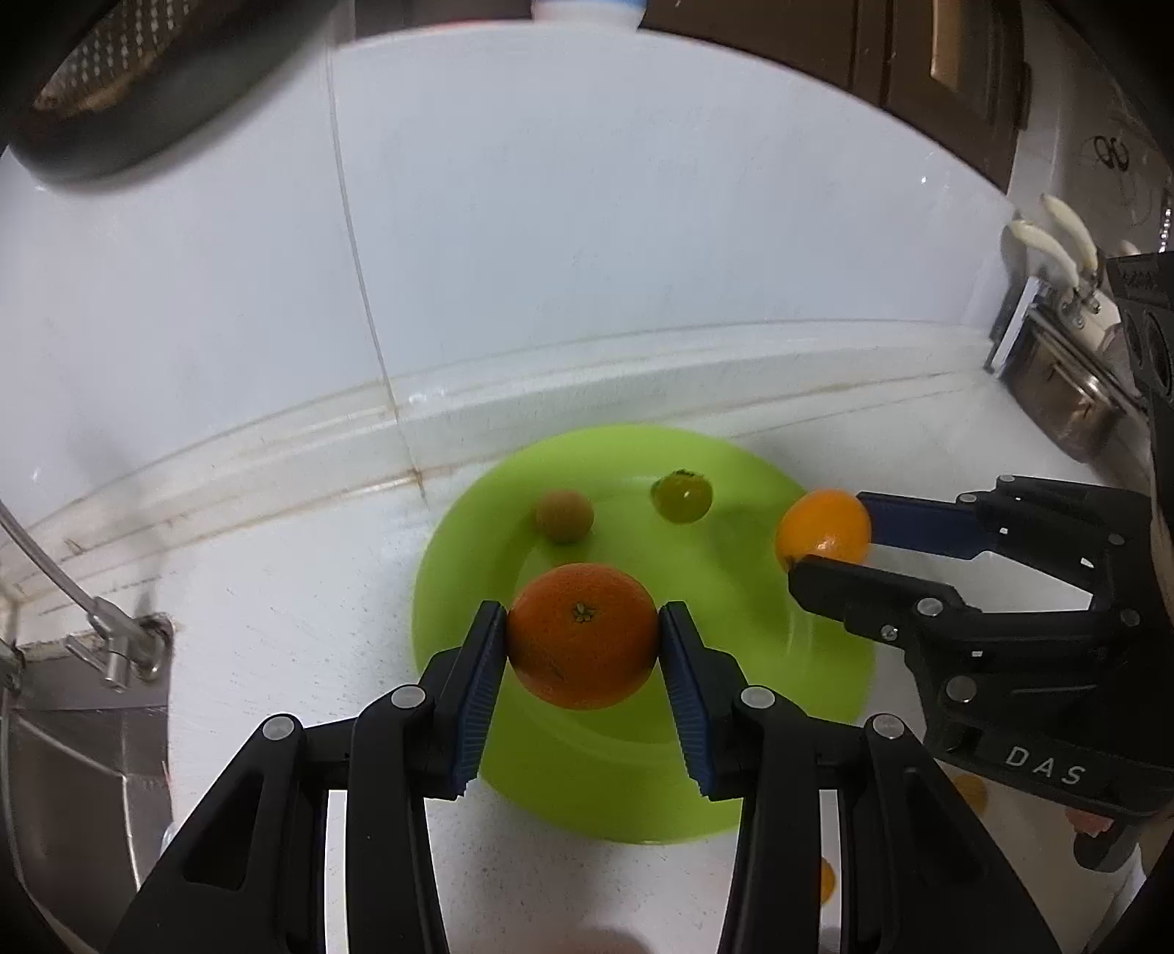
- Work out how far the dark orange seen at (582, 635) is from the camera's viewpoint.
Options: 9.6 cm | 14.8 cm | 22.9 cm | 35.4 cm
- 9.6 cm
- Width of the dark orange seen at (582, 635) greater than 1.9 cm?
Options: Yes | No
- Yes
